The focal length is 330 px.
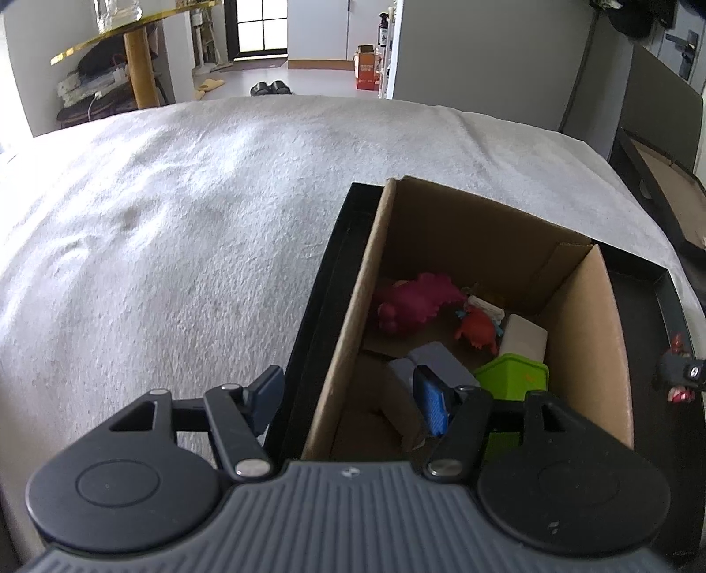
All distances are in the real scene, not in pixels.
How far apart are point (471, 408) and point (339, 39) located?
2.840 meters

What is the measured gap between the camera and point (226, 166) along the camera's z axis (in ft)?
1.335

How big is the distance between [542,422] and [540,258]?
17.2 cm

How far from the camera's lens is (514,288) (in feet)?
0.770

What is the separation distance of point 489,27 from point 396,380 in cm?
162.6

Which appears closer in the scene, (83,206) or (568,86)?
(83,206)

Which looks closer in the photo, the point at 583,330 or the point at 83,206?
the point at 583,330

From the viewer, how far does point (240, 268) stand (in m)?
0.279

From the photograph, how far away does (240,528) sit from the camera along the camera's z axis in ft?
0.137

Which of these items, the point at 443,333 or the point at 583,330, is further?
the point at 443,333

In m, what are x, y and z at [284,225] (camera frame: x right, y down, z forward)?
(-0.063, -0.066, 0.318)

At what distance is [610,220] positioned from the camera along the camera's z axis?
1.245ft

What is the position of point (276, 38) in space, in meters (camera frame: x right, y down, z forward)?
(-0.682, -2.420, 2.384)

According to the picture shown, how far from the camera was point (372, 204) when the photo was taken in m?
0.311

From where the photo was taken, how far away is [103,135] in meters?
0.519

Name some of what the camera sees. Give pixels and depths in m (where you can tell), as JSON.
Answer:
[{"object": "grey block", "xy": [437, 362]}, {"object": "white cloth", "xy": [185, 247], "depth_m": 0.295}, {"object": "pink toy", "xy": [415, 300], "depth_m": 0.213}, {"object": "cardboard box", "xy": [587, 318], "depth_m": 0.174}, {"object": "red toy", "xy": [477, 329], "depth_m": 0.212}, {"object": "white block", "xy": [525, 337], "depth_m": 0.214}]

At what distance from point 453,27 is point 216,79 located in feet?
6.599

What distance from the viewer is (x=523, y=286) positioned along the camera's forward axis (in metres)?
0.230
